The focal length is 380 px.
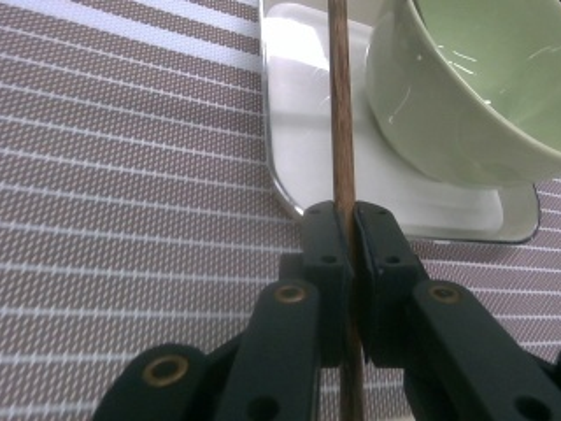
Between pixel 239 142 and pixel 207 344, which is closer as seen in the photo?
pixel 207 344

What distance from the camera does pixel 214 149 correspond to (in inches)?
6.21

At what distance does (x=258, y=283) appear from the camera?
141mm

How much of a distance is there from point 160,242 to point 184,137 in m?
0.045

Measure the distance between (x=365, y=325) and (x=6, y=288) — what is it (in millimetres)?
104

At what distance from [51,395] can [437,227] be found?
16.1 cm

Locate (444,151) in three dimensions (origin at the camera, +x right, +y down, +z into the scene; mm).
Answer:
(66, -24, 149)

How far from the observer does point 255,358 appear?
55 mm

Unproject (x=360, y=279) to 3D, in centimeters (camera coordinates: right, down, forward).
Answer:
(1.8, 1.5, 8.2)

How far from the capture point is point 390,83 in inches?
5.98

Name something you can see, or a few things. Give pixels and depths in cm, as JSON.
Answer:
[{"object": "green bowl", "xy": [497, 97], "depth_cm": 20.6}]

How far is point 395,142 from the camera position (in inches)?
6.72

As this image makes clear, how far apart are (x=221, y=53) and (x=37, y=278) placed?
120mm

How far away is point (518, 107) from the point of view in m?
0.200

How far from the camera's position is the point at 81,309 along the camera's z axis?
12.0 centimetres

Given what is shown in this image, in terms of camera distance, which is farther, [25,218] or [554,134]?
[554,134]

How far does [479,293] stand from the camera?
0.575 feet

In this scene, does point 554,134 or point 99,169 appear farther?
point 554,134
